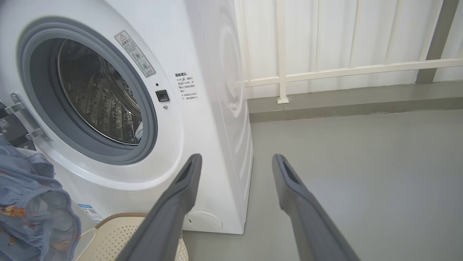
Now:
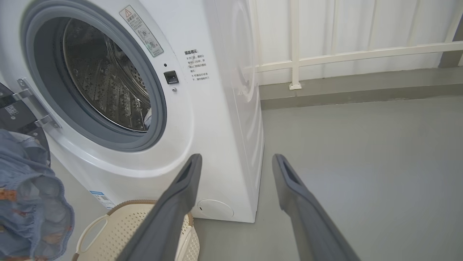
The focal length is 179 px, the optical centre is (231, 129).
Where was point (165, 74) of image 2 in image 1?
[157, 92]
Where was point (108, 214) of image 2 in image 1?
[96, 227]
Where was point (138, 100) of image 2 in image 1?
[129, 113]
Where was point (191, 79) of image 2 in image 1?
[181, 98]
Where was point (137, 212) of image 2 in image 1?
[126, 225]
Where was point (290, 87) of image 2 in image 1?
[278, 101]
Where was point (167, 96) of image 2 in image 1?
[158, 112]
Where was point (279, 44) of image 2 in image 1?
[267, 61]
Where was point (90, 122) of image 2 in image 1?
[81, 135]
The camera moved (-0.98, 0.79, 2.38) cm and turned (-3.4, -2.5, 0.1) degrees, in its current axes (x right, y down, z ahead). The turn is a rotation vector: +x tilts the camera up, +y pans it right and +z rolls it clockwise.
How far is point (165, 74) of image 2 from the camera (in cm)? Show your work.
Same point in image 1: (157, 92)
Lens distortion: small
Without the rotation = (157, 92) rotated by (3.4, 2.5, -0.1) degrees = (165, 82)
Disparity in y = 82 − 74 = 8 px, too small to triangulate
Depth ≈ 31.3 cm
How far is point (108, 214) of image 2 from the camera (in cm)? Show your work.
Same point in image 1: (96, 227)
Lens distortion: too large to triangulate
Depth ≈ 50.2 cm
